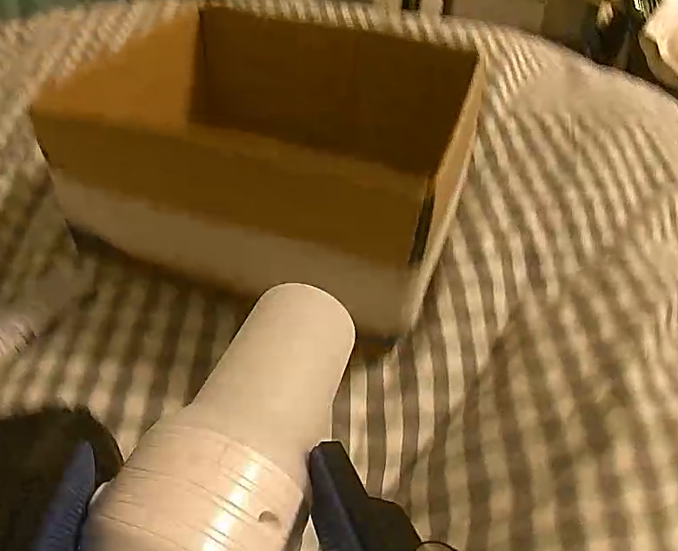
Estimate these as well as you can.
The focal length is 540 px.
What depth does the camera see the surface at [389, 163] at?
Roughly 41.1 cm from the viewpoint.

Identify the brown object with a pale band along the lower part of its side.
It is a cardboard box.

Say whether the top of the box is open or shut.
The top of the box is open.

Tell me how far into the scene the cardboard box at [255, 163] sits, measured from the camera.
I'd say 22.5 cm.

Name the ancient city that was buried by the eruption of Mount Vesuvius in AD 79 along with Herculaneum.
The city was Pompeii.

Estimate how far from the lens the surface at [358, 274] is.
Estimated at 24.9 cm.

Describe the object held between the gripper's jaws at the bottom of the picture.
It is a smooth, whitish cylindrical object with a narrower, rounded end and a wider, ridged section.

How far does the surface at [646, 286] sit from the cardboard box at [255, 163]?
Looks like 22.9 cm.

